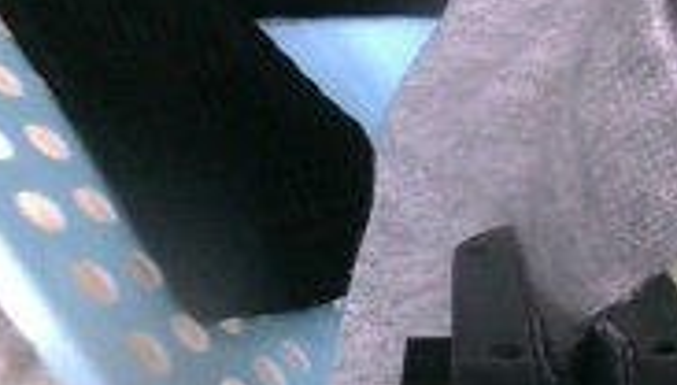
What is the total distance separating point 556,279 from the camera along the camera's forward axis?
0.089 m

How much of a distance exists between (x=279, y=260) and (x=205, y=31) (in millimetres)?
55

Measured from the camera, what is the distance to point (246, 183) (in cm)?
18.4

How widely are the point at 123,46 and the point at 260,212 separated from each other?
4.6 cm

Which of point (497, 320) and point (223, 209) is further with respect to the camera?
point (223, 209)

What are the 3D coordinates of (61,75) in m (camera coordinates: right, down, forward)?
(-0.056, -0.023, 0.179)

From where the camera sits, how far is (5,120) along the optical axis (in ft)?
0.511

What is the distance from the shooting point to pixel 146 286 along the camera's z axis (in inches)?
6.09

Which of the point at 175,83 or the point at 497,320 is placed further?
the point at 175,83

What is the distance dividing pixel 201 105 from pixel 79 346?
7.2 cm

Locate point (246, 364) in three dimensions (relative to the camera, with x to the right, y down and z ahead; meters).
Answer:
(-0.018, 0.035, 0.164)

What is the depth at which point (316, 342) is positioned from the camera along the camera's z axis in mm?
193

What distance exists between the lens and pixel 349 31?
199 mm

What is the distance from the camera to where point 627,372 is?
74 mm

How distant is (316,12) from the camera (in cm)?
20.0

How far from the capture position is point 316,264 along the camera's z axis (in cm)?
18.9

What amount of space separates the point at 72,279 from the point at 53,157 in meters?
0.030

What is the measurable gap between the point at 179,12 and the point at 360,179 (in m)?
0.055

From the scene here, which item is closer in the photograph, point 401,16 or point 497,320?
point 497,320

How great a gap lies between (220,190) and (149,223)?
0.062 ft

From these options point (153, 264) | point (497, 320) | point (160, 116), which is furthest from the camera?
point (160, 116)

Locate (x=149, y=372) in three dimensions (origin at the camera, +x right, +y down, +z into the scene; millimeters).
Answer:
(-31, 30, 139)

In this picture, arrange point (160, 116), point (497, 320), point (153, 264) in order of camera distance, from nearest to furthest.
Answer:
point (497, 320)
point (153, 264)
point (160, 116)
